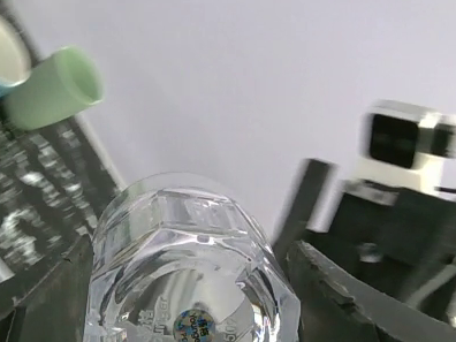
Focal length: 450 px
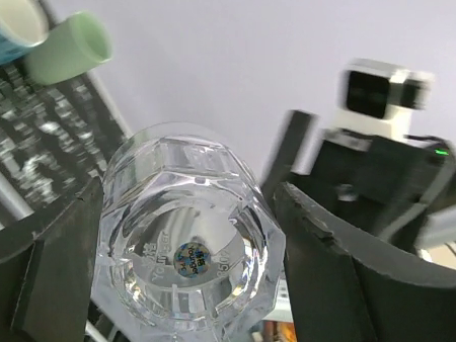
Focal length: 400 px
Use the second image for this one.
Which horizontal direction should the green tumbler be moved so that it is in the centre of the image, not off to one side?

right

